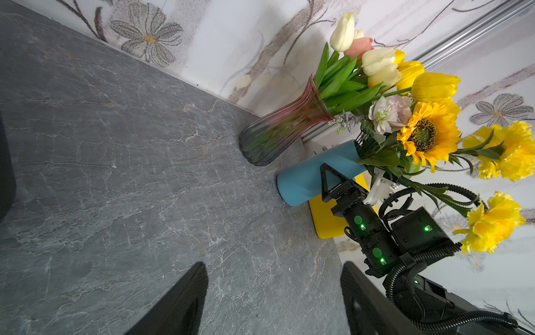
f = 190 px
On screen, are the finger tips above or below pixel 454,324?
above

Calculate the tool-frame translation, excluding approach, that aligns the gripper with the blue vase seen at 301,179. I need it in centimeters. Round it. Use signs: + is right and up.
(7, -14)

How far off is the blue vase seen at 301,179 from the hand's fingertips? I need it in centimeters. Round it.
36

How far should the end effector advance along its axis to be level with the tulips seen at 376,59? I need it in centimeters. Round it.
24

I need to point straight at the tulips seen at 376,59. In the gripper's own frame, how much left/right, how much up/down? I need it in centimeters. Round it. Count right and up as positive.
(15, 9)

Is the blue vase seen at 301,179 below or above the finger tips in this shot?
above

